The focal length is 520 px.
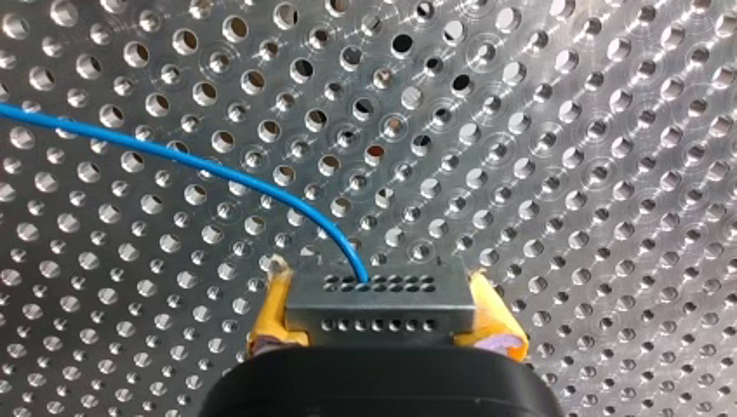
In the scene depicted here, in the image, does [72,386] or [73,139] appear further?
[72,386]

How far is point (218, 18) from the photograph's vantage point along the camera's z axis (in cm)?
19.7

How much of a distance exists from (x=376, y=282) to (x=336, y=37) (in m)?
0.119

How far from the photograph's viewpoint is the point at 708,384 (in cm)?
27.7

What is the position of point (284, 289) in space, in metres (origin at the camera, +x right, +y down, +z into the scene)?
(-0.020, 0.016, 0.123)

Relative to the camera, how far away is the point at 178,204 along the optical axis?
23.1 centimetres

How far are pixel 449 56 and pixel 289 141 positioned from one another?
0.073 meters

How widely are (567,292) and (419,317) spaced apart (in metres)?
0.163

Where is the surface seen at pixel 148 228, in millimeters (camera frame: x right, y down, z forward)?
(-100, 2, 236)

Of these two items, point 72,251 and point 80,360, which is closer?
point 72,251

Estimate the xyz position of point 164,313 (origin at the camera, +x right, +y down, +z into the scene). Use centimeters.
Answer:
(-10.1, 4.4, 25.7)

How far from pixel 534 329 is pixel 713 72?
13.6 cm

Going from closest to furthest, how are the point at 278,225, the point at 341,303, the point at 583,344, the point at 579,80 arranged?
the point at 341,303 < the point at 579,80 < the point at 278,225 < the point at 583,344

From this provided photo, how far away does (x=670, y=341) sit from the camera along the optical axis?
0.264m

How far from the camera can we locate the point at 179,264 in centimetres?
24.4

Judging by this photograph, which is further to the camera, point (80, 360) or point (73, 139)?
point (80, 360)

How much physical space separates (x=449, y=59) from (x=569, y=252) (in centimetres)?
10.5

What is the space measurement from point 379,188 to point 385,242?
1.05 inches

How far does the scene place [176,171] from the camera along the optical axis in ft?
0.734

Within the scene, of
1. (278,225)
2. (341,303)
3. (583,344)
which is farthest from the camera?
(583,344)

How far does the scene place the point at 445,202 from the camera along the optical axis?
0.755 feet

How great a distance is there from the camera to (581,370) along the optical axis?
10.81 inches

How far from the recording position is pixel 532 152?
0.721 ft
